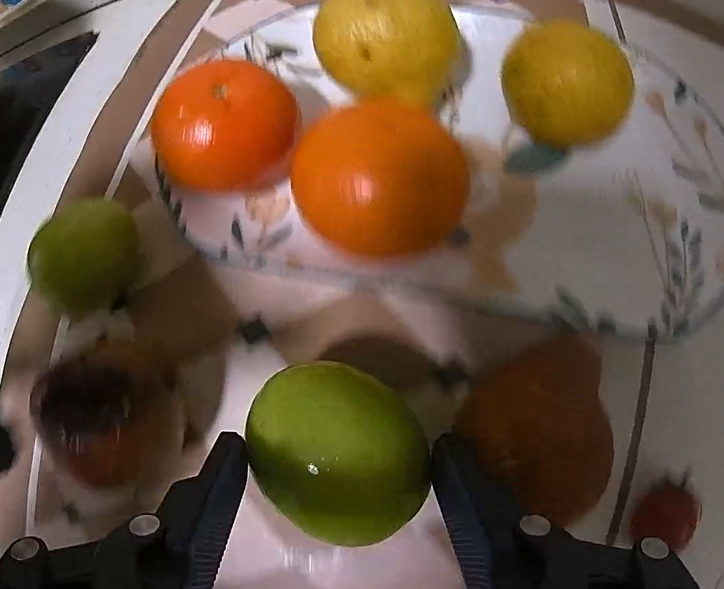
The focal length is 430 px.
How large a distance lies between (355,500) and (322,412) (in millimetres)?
24

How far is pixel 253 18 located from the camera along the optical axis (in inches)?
9.45

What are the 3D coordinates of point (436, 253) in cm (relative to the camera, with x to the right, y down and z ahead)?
(2.8, -1.5, 15.8)

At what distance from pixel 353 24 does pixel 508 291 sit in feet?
0.377

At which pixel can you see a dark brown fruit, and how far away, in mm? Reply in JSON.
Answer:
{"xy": [99, 410], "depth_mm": 117}

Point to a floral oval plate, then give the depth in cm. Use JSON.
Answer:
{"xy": [680, 251], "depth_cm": 14.3}

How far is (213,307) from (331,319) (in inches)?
2.14

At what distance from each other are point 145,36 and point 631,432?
39.6 cm

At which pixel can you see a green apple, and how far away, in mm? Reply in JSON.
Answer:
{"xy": [338, 451], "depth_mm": 99}

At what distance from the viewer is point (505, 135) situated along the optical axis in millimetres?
175

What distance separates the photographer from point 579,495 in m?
0.094

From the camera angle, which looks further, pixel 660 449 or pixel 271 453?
pixel 660 449

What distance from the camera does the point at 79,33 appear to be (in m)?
0.298

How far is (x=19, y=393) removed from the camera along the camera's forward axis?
0.617ft

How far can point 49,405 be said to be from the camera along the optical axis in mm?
112

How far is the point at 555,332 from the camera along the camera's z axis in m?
0.156

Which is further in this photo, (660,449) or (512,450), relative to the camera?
(660,449)

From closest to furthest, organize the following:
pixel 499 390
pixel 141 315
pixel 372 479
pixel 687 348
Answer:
pixel 372 479
pixel 499 390
pixel 687 348
pixel 141 315

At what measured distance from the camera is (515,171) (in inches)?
6.66

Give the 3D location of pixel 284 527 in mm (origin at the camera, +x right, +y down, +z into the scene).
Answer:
(-30, 92, 150)

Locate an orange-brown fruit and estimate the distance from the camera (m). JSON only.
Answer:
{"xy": [541, 431], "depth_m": 0.100}
